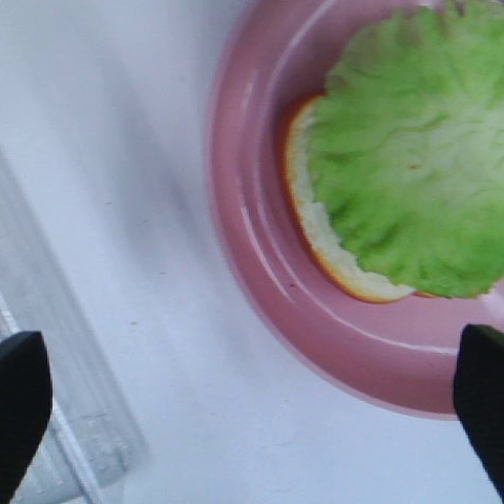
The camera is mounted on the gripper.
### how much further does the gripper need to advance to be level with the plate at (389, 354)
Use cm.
Around 10.1 cm to go.

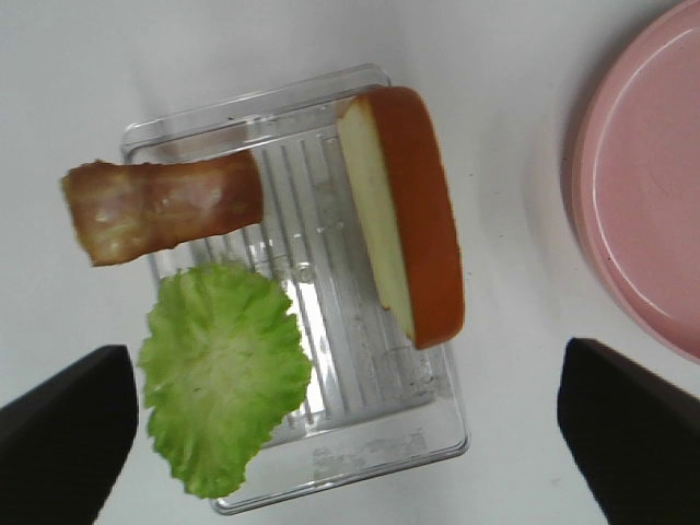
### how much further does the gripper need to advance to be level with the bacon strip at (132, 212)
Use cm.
Around 13.5 cm to go.

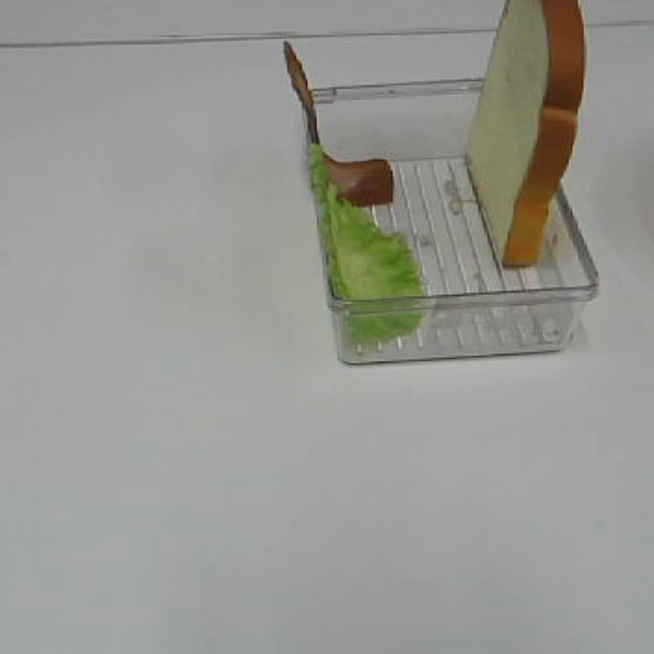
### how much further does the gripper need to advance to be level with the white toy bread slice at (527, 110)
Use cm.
Around 39.0 cm to go.

